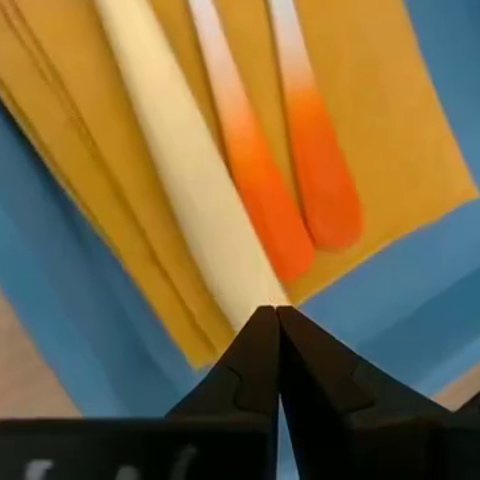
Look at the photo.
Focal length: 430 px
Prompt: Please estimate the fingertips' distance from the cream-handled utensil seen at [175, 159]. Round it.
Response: It measures 5 centimetres.

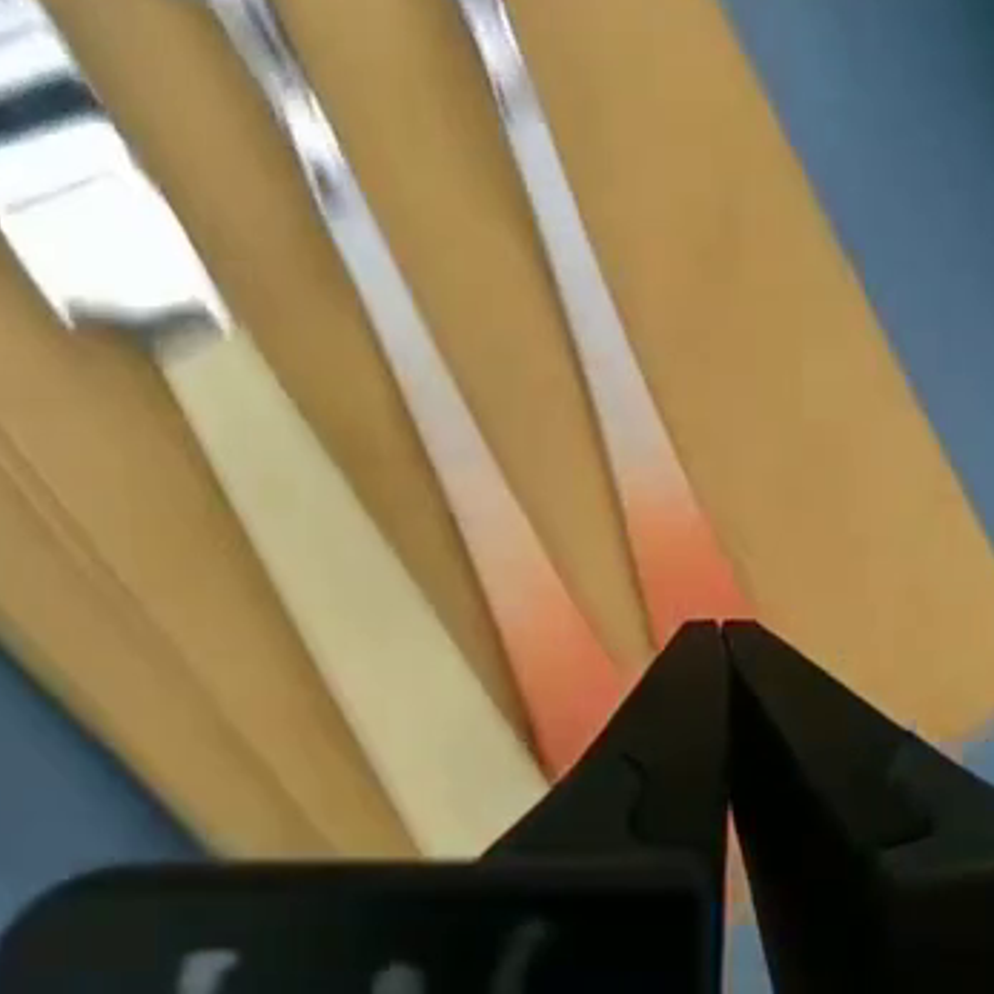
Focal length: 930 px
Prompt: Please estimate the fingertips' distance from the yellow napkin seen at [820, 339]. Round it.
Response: It measures 6 centimetres.

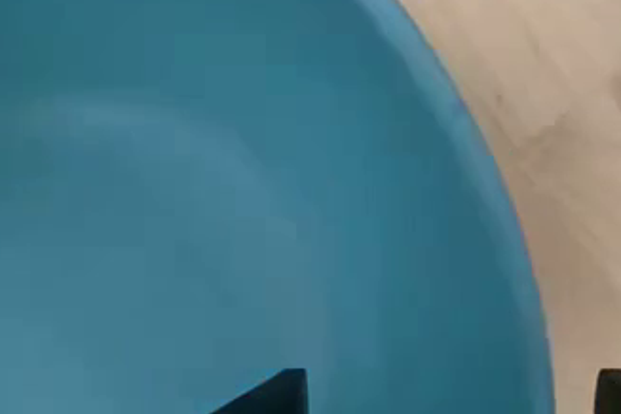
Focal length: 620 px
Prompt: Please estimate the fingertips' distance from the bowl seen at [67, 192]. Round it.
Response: It measures 9 centimetres.

